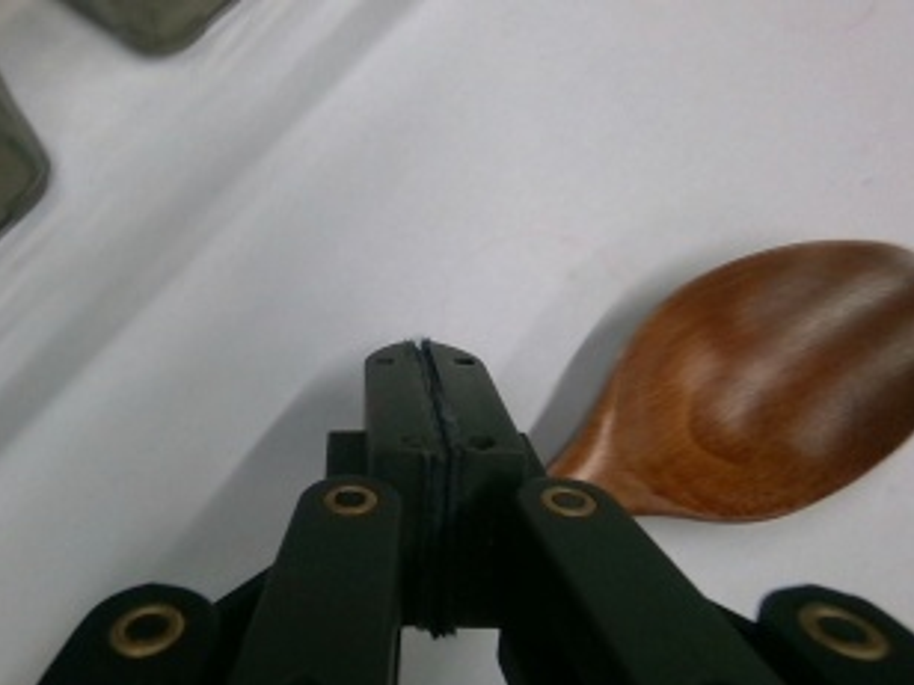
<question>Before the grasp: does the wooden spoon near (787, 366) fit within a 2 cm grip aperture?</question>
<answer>no</answer>
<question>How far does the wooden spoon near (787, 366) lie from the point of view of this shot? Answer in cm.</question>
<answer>11.2 cm</answer>
